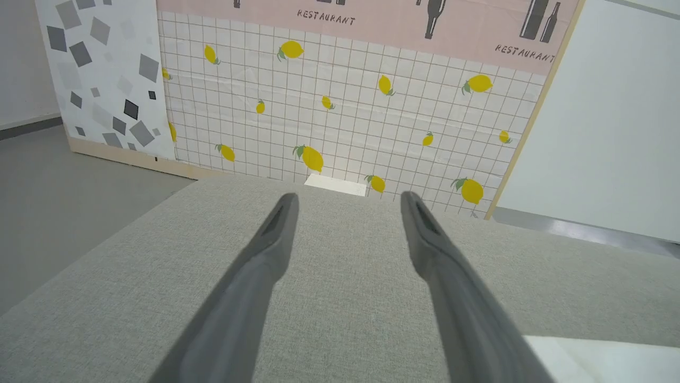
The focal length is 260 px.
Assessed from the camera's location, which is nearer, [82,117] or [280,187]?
[280,187]

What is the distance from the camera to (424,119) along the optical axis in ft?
2.752

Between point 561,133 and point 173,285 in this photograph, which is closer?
point 173,285

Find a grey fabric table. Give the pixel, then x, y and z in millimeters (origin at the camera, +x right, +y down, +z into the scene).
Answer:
(340, 303), at (2, 117, 250)

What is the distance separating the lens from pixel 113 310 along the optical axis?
21.7cm

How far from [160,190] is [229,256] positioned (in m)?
0.902

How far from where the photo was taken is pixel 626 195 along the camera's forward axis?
100.5cm

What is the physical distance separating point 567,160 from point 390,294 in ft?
3.672

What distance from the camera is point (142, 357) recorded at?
7.40 inches

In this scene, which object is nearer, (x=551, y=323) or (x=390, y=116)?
(x=551, y=323)

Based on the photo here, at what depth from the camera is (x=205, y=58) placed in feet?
2.829

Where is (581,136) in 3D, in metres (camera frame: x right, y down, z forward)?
(0.911, -0.165, 0.942)

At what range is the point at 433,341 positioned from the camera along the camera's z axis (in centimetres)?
22.8

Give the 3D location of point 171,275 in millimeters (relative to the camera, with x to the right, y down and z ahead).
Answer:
(-166, 94, 258)

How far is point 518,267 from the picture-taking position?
0.333 meters

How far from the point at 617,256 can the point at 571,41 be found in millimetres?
795

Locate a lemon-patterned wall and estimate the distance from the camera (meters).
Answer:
(340, 117), 0.879 meters

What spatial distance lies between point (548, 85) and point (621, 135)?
484 mm

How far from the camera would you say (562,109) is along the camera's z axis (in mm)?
916
